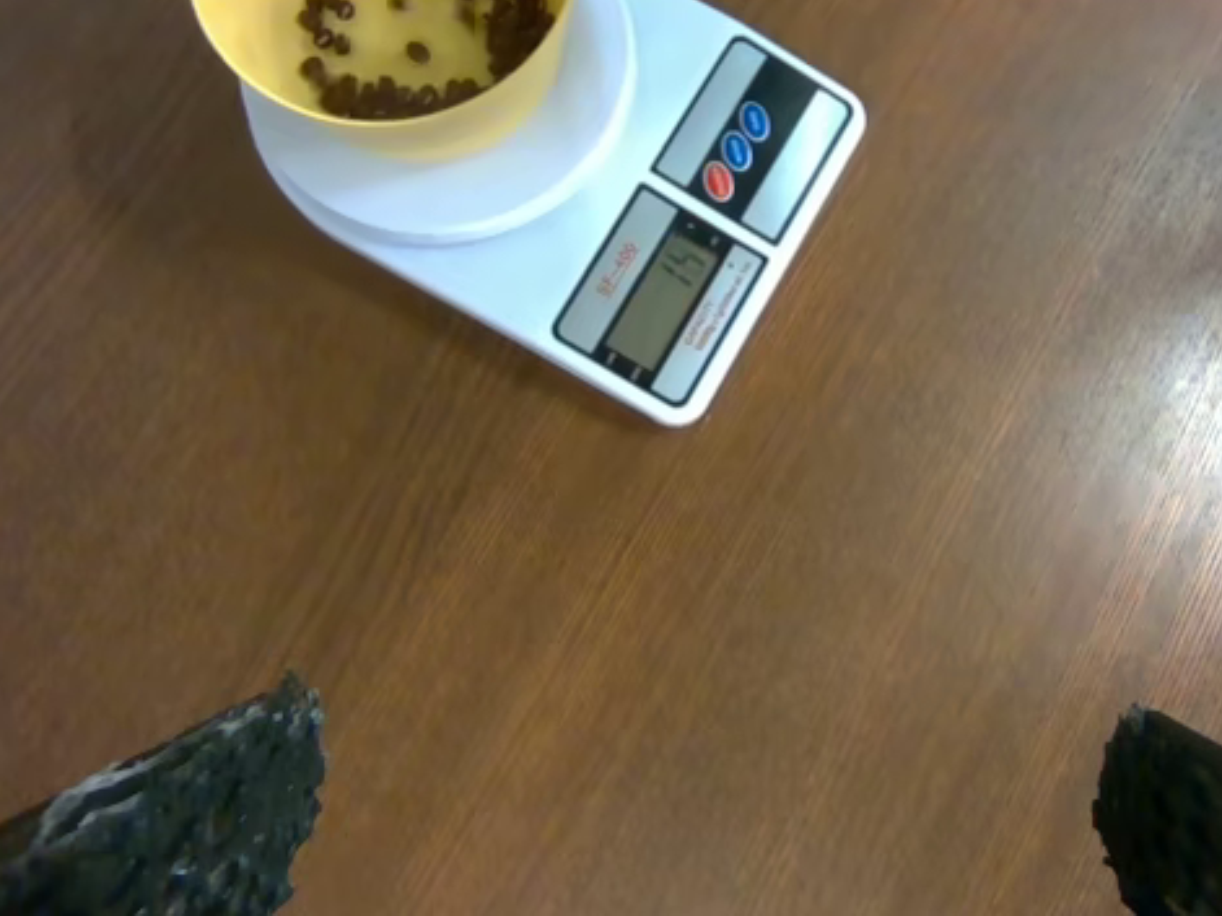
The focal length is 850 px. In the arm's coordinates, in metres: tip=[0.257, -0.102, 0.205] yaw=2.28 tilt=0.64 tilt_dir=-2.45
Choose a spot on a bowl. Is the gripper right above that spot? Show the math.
Bowl: at (260, 37)
Spot straight below the gripper: (712, 654)
Offset right in the image ≈ -0.150 m
Offset up in the image ≈ 0.196 m
Image right, in the arm's axes = (cos(yaw), sin(yaw)) = (cos(2.28), sin(2.28)) = (-0.651, 0.759)
Image up, in the arm's axes = (-sin(yaw), cos(yaw)) = (-0.759, -0.651)
Move = offset right * image right + offset up * image up = -0.150 * (-0.651, 0.759) + 0.196 * (-0.759, -0.651) = (-0.051, -0.241) m
Target = tip + move = (0.257, -0.102) + (-0.051, -0.241) = (0.206, -0.343) m
Distance to move = sqrt((-0.051)^2 + (-0.241)^2) = 0.246 m
Lined up (within 0.02 m)? 0.246 >= 0.02, so no
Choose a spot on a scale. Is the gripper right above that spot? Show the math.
Scale: at (605, 237)
Spot straight below the gripper: (712, 654)
Offset right in the image ≈ -0.041 m
Offset up in the image ≈ 0.150 m
Image right, in the arm's axes = (cos(yaw), sin(yaw)) = (cos(2.28), sin(2.28)) = (-0.651, 0.759)
Image up, in the arm's axes = (-sin(yaw), cos(yaw)) = (-0.759, -0.651)
Move = offset right * image right + offset up * image up = -0.041 * (-0.651, 0.759) + 0.150 * (-0.759, -0.651) = (-0.087, -0.129) m
Target = tip + move = (0.257, -0.102) + (-0.087, -0.129) = (0.170, -0.231) m
Distance to move = sqrt((-0.087)^2 + (-0.129)^2) = 0.156 m
Lined up (within 0.02 m)? 0.156 >= 0.02, so no
